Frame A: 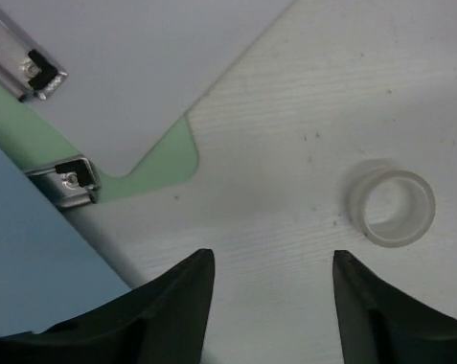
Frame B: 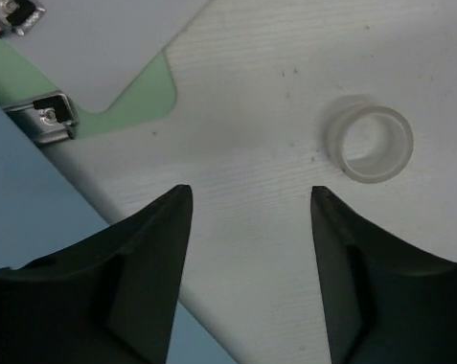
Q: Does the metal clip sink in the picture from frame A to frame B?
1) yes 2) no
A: 2
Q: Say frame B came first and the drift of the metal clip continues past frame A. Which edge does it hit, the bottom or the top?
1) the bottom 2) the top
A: 1
